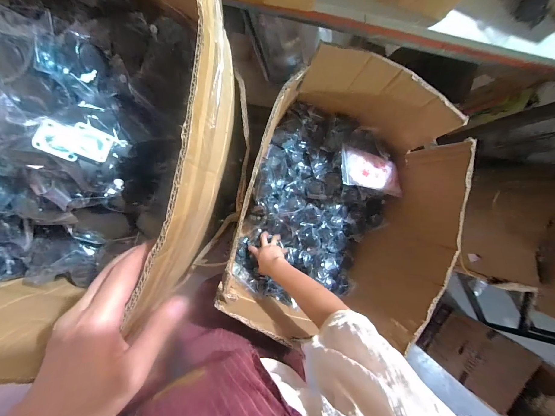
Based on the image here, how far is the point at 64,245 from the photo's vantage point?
13.84 inches

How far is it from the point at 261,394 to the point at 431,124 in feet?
2.07

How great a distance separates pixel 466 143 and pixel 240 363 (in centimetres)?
60.6

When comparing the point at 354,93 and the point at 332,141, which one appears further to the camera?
the point at 332,141

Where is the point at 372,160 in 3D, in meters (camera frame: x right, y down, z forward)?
(0.265, -0.133, 0.669)

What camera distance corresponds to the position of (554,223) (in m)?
0.73

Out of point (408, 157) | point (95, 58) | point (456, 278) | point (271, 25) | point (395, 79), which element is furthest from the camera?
point (456, 278)

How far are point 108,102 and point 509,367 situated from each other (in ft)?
5.54

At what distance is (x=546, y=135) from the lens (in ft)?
3.63

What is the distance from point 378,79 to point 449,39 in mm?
149

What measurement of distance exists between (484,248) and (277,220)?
1.05 metres

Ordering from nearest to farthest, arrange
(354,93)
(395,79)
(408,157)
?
(395,79) → (354,93) → (408,157)

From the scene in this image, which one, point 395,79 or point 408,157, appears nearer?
point 395,79

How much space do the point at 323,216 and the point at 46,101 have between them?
0.66m

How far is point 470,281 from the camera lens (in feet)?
4.84

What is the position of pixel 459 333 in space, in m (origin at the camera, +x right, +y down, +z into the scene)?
(0.956, 0.658, 1.255)

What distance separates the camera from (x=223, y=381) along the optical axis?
284 mm

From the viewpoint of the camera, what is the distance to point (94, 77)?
0.990ft

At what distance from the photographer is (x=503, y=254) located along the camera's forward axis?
102.0cm

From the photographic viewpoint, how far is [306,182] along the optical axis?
756 millimetres

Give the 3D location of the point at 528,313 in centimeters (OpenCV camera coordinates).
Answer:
(141.4, 59.7, 135.2)

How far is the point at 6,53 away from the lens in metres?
0.27
